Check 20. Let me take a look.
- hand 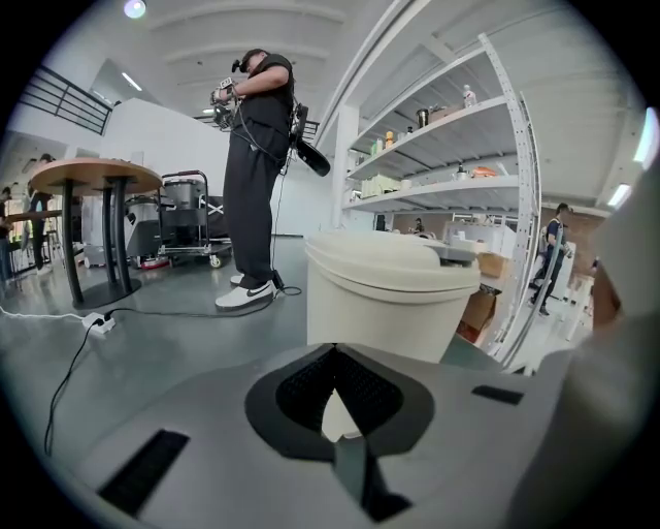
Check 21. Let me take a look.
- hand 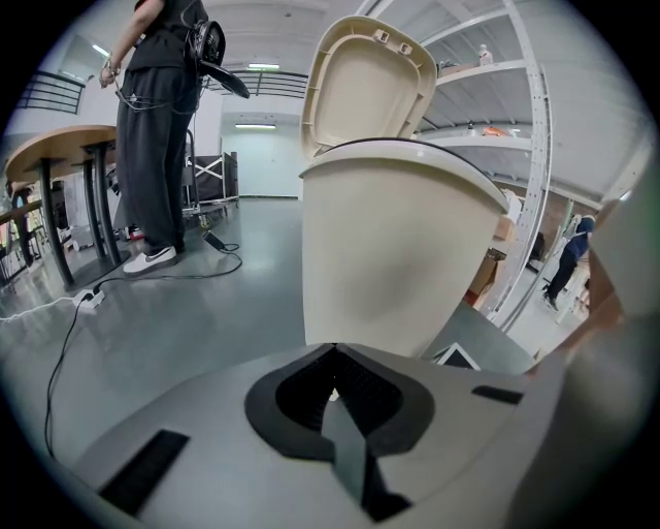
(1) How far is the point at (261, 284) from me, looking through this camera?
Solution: 1.9ft or so.
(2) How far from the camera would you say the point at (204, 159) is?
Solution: Roughly 4.4ft from the viewpoint.
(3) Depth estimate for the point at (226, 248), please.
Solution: Somewhere near 2.7ft.
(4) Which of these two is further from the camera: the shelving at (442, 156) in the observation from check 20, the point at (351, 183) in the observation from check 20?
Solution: That's the point at (351, 183) in the observation from check 20.
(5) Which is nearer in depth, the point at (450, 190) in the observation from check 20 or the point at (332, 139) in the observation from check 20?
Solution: the point at (450, 190) in the observation from check 20
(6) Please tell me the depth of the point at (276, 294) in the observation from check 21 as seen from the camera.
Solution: Roughly 1.8ft from the viewpoint.
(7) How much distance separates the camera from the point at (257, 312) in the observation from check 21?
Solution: I'd estimate 1.5ft.
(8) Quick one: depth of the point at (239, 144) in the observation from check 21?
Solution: That's 11.2ft.
